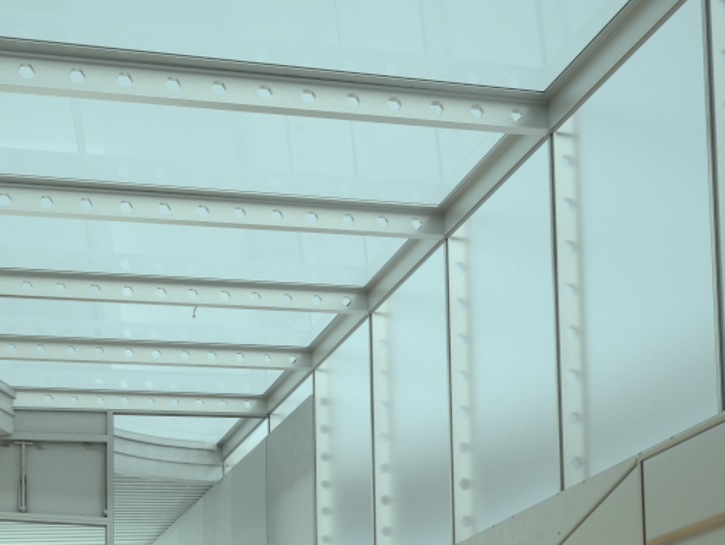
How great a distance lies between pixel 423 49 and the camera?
872 cm

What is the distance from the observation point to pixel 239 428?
594 inches

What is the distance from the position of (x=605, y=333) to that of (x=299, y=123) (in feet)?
8.77

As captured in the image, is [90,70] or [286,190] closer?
[90,70]

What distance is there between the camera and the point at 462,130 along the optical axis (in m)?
9.76

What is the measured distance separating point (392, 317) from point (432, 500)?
2.06 meters

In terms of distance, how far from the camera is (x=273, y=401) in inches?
593

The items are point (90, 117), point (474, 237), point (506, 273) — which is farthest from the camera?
point (474, 237)

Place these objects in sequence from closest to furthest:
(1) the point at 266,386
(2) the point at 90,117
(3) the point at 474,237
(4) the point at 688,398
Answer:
(4) the point at 688,398
(2) the point at 90,117
(3) the point at 474,237
(1) the point at 266,386

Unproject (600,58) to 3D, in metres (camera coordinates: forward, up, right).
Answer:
(8.89, 1.25, 1.49)

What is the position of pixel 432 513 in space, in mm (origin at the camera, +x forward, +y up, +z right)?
(10305, -1920, 608)

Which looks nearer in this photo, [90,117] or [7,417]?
[90,117]

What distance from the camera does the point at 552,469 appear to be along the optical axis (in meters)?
8.56

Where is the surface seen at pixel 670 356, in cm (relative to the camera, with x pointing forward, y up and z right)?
(751, -49, 178)

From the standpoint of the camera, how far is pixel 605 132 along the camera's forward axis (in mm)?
8698

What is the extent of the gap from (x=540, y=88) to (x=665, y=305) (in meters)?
2.21

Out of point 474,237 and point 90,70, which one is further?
point 474,237

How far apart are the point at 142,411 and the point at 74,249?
4158 millimetres

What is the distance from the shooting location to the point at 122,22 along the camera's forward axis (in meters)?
8.07

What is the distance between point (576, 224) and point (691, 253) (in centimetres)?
139

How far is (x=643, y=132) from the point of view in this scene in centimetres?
827

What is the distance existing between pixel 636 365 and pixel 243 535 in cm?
776

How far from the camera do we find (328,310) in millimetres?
12186
